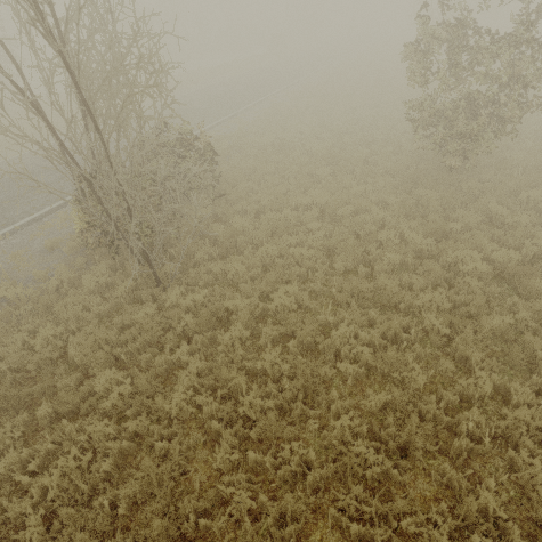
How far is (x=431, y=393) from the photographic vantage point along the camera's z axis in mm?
6198

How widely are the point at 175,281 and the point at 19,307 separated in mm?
3610

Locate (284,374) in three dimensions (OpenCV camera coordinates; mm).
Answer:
(269, 1852, 6619)

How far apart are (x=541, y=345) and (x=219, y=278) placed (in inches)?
277

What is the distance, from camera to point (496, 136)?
10910 millimetres

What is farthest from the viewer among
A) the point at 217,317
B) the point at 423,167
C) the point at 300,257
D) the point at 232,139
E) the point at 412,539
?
the point at 232,139

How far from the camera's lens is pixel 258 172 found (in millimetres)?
13635

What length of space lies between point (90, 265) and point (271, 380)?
6.66 metres

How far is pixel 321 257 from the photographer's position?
9233 millimetres

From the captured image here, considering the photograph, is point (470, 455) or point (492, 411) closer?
point (470, 455)

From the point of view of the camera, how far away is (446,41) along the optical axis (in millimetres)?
11396

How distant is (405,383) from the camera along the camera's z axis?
6404 mm

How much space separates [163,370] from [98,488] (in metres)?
2.05

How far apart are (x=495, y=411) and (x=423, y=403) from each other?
45.6 inches

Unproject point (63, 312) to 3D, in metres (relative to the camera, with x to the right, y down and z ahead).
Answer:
(-4.50, 0.88, 8.39)

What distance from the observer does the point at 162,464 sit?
5.42 m

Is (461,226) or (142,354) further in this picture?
(461,226)

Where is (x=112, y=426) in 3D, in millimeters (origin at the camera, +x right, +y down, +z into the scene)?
(-2521, 2480, 6163)

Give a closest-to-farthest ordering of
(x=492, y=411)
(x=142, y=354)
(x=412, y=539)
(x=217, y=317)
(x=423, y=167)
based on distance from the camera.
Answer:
(x=412, y=539) < (x=492, y=411) < (x=142, y=354) < (x=217, y=317) < (x=423, y=167)

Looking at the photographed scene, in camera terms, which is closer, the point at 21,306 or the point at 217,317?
the point at 217,317
